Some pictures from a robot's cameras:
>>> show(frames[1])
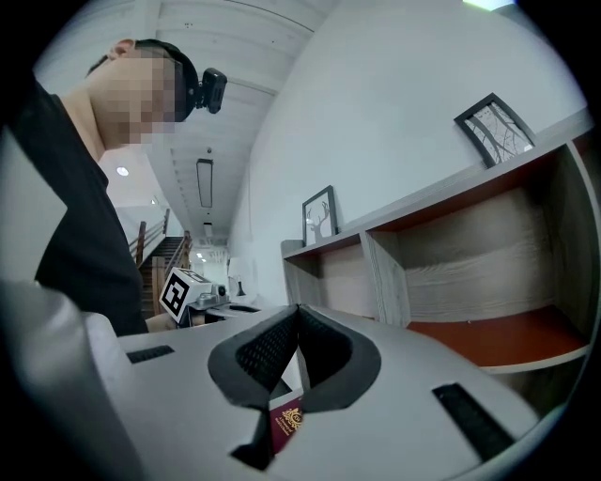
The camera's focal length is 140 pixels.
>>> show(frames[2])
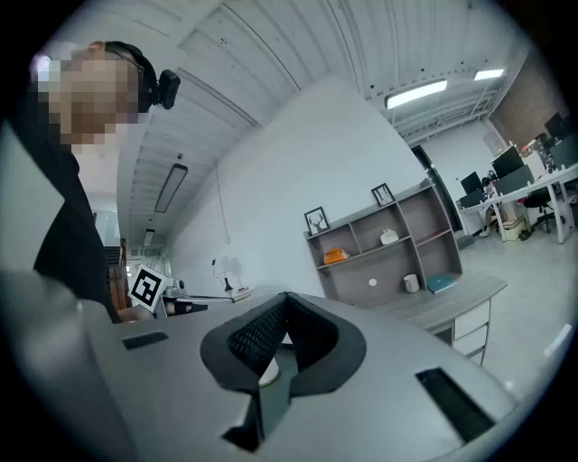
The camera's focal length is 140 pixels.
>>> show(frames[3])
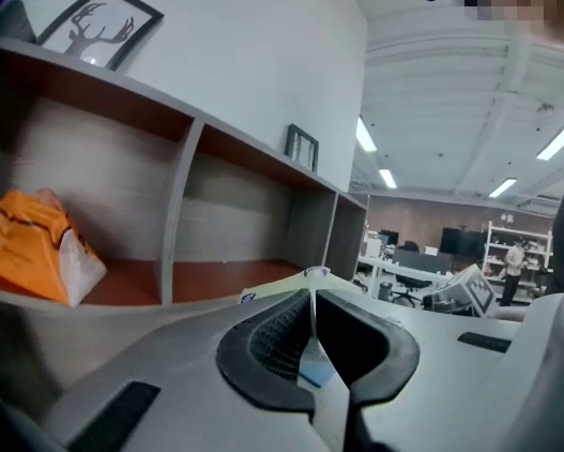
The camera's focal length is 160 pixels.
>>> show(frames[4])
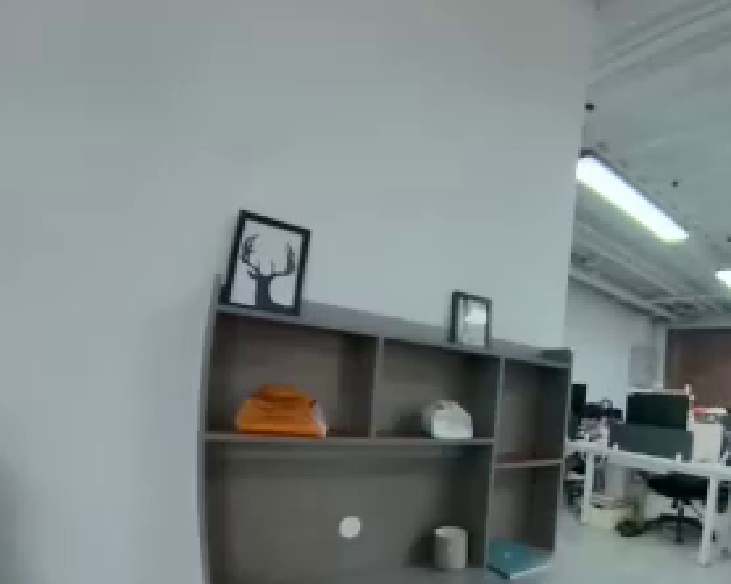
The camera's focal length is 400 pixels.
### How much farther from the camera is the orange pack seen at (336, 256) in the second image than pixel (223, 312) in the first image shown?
0.664m.

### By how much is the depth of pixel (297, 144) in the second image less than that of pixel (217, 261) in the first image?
2.627m.

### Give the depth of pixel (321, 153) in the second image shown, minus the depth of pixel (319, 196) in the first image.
0.565m.

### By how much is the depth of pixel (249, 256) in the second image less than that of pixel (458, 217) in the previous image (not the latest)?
1.641m.

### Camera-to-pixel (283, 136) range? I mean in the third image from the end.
1.267m.

